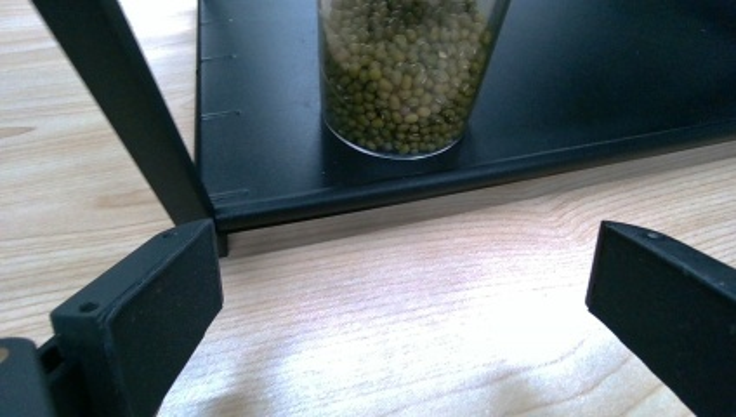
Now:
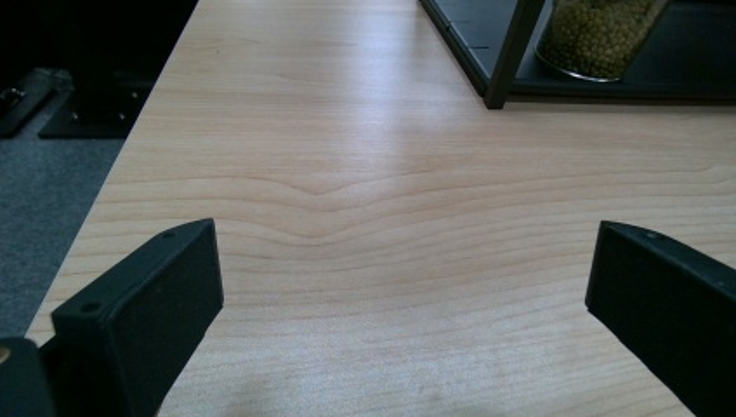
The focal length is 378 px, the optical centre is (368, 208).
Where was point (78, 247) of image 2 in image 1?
out of view
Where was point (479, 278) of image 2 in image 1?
out of view
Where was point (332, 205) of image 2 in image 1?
out of view
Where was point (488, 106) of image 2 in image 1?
hidden
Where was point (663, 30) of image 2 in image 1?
[548, 19]
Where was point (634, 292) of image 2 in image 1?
on the gripper
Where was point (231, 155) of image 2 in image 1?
out of view
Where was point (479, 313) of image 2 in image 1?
out of view
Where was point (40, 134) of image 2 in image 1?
out of view
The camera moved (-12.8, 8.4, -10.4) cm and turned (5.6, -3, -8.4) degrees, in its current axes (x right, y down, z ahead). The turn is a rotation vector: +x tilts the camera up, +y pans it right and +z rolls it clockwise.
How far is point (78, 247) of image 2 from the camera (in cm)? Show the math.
Match in image 1: out of view, so can't triangulate
Estimated depth ~ 13.9 cm
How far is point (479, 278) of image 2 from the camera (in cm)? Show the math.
Match in image 1: out of view, so can't triangulate
Estimated depth ~ 14.5 cm
